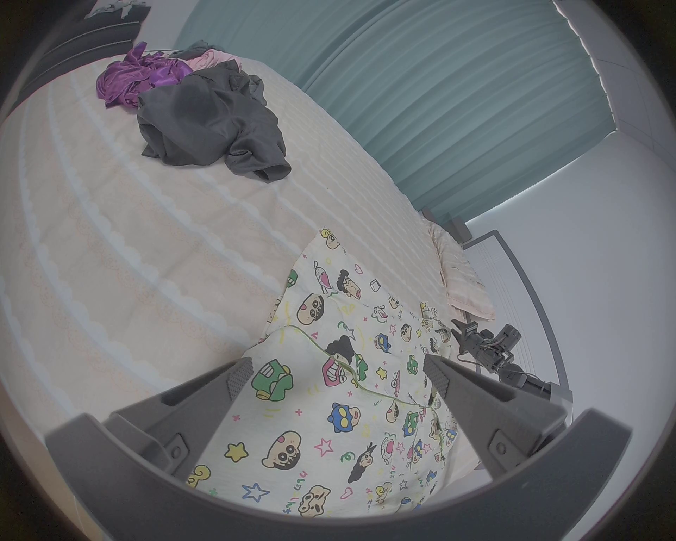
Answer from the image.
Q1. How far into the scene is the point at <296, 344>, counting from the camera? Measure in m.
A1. about 0.186 m

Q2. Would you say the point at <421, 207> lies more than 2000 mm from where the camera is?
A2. no

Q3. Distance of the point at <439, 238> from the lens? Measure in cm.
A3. about 106.3 cm

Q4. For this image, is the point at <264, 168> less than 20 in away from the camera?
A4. yes

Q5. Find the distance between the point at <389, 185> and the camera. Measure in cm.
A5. about 97.6 cm

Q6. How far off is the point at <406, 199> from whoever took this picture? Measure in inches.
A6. about 44.4 in

